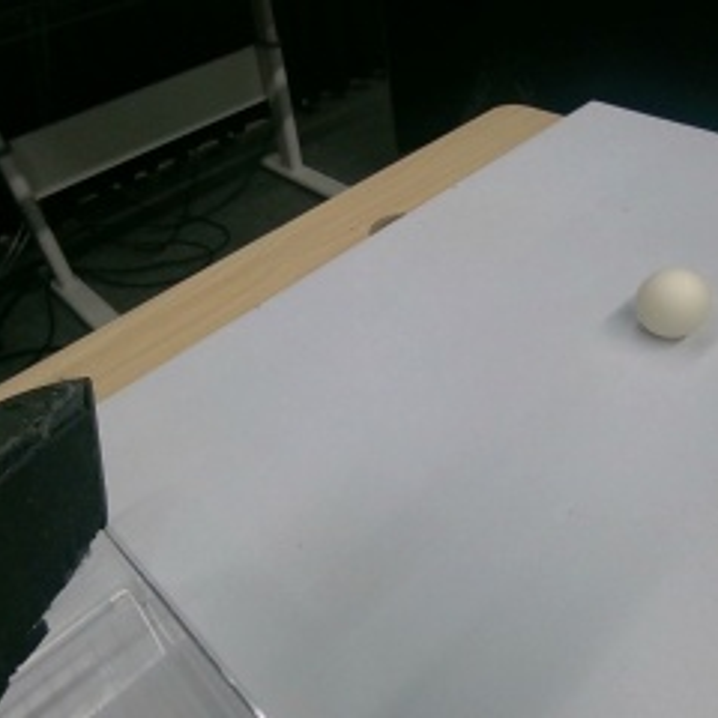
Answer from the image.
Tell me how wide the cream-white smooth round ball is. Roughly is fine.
roughly 40 millimeters

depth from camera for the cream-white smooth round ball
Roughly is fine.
roughly 360 millimeters

